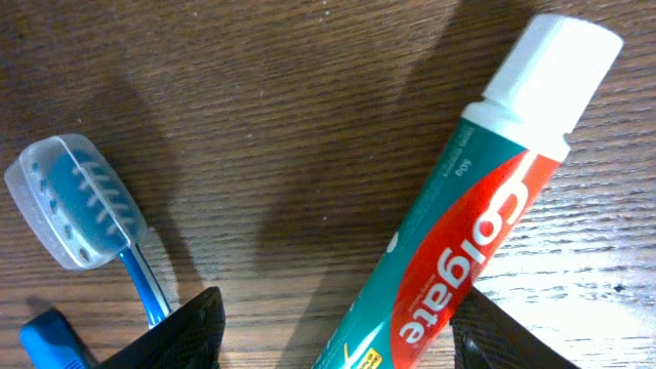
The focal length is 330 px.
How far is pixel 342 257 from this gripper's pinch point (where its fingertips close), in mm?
15

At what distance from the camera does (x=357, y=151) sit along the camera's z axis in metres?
0.089

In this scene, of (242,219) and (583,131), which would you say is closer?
(583,131)

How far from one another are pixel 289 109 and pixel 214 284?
63 mm

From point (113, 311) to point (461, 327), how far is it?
0.117 m

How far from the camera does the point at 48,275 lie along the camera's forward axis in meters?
0.119

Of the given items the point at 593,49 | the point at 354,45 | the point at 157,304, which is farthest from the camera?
the point at 157,304

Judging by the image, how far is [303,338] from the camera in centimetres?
11.0

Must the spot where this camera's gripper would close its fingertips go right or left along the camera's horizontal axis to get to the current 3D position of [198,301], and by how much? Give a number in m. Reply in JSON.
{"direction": "left", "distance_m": 0.031}

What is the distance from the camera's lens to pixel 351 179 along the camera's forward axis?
9.2 centimetres

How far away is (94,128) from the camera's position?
0.099 metres

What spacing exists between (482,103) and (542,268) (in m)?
0.053

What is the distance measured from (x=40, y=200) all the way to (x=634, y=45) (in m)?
0.147

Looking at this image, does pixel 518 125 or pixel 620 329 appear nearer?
pixel 518 125

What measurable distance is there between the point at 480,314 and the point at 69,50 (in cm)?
12.9

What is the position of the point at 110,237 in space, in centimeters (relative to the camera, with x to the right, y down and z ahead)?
(-6.0, 1.5, 9.2)

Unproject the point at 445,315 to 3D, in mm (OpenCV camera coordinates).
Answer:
(28, 31, 78)

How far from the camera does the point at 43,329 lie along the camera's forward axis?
0.119 meters

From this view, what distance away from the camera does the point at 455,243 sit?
71 mm

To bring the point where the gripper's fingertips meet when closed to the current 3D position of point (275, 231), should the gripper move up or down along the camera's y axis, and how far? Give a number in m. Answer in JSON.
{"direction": "up", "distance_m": 0.021}

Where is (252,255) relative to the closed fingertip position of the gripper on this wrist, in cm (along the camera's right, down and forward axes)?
(-2.2, -1.2, 0.9)

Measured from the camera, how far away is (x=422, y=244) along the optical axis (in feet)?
0.243

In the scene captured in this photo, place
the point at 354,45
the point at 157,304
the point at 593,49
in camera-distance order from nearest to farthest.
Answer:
the point at 593,49
the point at 354,45
the point at 157,304

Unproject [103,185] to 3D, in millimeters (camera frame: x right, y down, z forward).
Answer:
(-64, 0, 94)

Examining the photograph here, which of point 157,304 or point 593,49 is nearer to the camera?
point 593,49

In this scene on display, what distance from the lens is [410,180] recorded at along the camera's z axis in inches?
3.52
